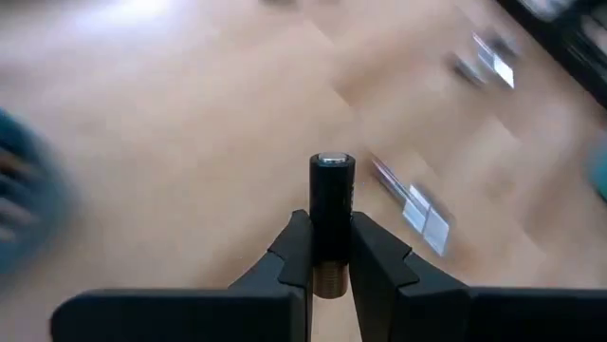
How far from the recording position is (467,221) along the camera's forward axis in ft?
1.133

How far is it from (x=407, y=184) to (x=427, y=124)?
0.302 ft

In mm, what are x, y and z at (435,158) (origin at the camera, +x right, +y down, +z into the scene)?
(156, -18, 367)

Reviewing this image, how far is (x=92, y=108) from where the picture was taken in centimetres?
28.1

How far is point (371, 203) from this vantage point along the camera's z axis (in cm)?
32.1

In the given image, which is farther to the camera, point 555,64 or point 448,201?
point 555,64

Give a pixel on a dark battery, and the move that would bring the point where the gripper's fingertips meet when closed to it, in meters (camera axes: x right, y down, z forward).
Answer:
[331, 203], offset (-0.002, -0.010, -0.018)

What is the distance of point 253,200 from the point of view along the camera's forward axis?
0.953 ft

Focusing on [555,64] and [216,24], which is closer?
[216,24]

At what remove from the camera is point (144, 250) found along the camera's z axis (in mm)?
252

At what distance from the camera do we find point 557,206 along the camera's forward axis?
39.0 centimetres

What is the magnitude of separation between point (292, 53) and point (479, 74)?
0.920ft

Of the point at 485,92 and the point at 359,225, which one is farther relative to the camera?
the point at 485,92

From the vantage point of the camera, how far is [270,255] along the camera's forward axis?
0.072 metres

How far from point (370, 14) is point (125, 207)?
15.30 inches

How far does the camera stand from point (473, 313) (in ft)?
0.127

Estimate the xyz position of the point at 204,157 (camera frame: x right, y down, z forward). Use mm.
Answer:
(-96, -16, 293)

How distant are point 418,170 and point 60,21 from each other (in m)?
0.406
